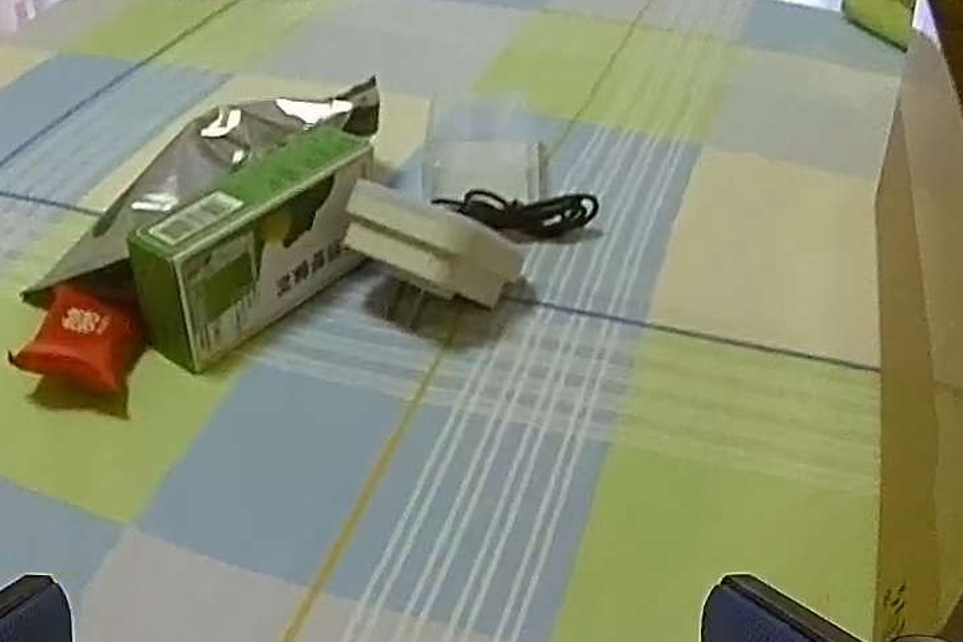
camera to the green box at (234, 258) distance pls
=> 389 millimeters
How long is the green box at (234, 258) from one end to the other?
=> 106 millimeters
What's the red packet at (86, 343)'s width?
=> 42 millimeters
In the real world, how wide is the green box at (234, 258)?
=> 62 millimeters
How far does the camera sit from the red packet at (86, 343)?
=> 382 millimeters
